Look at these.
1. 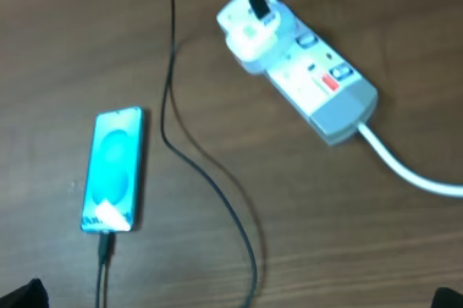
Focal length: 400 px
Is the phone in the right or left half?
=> Left.
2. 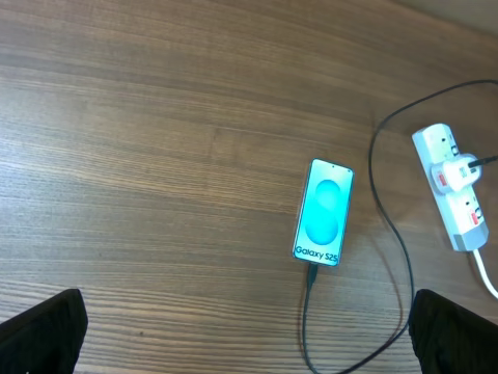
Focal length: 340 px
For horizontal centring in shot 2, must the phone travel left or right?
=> Left.
